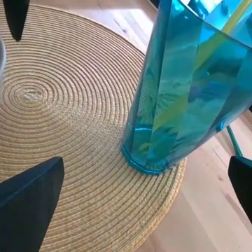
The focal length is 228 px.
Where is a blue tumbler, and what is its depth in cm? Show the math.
Location: (201, 91)
Edges: (157, 15), (236, 117)
Apparent span = √((236 - 157)² + (117 - 15)²) = 129 px
Physical span ≈ 8.0 cm
Depth = focal length × physical span / apparent span = 228 × 8.0 / 129 = 14.1 cm
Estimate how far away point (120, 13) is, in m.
0.412
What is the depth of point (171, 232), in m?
0.206
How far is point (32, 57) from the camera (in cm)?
28.5
